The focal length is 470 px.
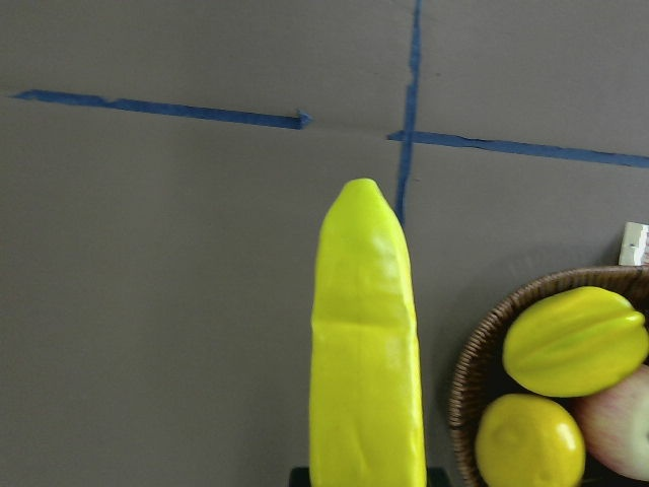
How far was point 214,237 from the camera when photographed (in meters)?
0.409

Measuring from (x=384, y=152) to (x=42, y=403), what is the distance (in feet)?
1.205

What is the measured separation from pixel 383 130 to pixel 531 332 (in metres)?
0.204

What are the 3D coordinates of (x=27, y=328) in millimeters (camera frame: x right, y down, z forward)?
(-259, 75, 406)

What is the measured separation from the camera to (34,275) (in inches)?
16.08

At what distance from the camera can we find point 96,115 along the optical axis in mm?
415

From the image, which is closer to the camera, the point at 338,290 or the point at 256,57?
the point at 338,290

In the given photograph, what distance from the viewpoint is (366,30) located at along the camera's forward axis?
417mm

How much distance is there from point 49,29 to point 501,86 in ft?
1.335

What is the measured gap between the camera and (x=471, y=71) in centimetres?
41.4

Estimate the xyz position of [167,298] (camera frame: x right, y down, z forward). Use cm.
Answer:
(-13.7, 4.9, 40.6)

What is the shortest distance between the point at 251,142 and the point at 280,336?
17.1 centimetres

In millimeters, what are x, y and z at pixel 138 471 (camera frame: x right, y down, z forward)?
(-160, 195, 399)

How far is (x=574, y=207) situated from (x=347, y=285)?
34.9 centimetres

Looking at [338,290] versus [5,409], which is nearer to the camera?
[338,290]

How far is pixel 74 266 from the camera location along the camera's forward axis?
1.340 ft

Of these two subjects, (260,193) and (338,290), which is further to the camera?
(260,193)

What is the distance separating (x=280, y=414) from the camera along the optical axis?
1.312ft

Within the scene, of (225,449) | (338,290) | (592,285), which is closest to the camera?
(338,290)

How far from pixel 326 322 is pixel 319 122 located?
30.9 cm

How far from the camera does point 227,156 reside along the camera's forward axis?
16.23 inches

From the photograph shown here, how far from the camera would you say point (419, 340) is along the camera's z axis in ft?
1.316

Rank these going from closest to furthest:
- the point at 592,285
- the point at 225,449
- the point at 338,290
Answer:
the point at 338,290 → the point at 592,285 → the point at 225,449
